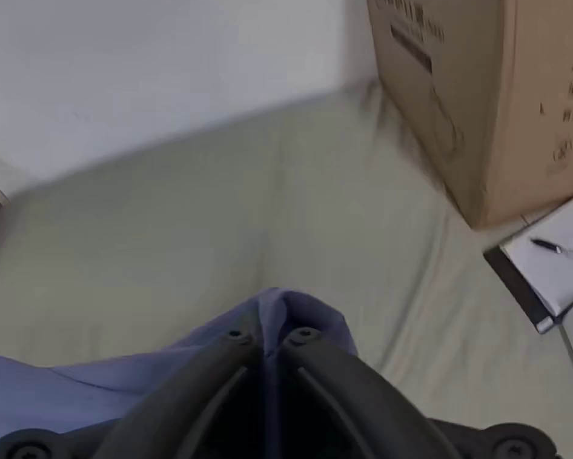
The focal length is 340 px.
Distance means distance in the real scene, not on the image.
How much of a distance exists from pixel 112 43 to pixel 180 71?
21.8 centimetres

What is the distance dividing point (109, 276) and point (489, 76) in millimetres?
791

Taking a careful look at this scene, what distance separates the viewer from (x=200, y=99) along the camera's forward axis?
951mm

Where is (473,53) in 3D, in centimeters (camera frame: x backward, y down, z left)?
(-37.5, -22.3, -25.6)

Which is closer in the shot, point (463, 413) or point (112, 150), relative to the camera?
point (463, 413)

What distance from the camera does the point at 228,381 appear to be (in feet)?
0.261

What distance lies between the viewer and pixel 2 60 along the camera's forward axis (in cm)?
73.5

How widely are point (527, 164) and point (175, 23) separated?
2.872 feet

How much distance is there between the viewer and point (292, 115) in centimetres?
93.4

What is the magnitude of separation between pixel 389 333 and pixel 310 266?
18.2 cm

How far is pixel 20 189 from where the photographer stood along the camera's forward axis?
1.099 m

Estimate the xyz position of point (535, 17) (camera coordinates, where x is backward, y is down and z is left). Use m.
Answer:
(-0.283, -0.230, -0.301)

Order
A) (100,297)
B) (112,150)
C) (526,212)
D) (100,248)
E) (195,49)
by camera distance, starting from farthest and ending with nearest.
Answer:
1. (112,150)
2. (195,49)
3. (100,248)
4. (100,297)
5. (526,212)

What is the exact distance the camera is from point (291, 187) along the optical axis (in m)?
0.746

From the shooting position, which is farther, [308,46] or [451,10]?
[308,46]

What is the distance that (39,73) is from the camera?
79.8 centimetres

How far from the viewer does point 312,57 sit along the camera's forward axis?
892mm

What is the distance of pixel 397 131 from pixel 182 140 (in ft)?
2.067

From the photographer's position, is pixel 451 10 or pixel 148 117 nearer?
pixel 451 10

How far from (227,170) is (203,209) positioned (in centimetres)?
13.3

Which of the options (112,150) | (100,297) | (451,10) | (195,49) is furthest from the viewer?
(112,150)

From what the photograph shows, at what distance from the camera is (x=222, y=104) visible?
97.0 centimetres

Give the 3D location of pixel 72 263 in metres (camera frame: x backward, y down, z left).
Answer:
(-0.753, 0.102, 0.526)
